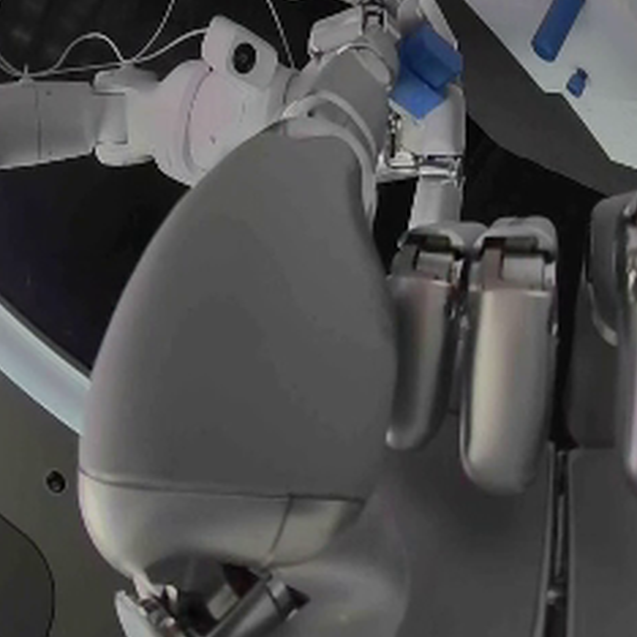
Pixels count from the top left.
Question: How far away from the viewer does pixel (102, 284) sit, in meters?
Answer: 1.51 meters.

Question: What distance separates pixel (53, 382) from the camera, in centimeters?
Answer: Somewhere near 156 centimeters.

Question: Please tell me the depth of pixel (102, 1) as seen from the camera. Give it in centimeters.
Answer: Somewhere near 109 centimeters.

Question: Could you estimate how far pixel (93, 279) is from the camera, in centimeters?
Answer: About 150 centimeters from the camera.

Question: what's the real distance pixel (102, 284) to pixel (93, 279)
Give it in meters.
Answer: roughly 0.04 meters

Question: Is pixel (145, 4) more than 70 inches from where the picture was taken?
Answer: No.

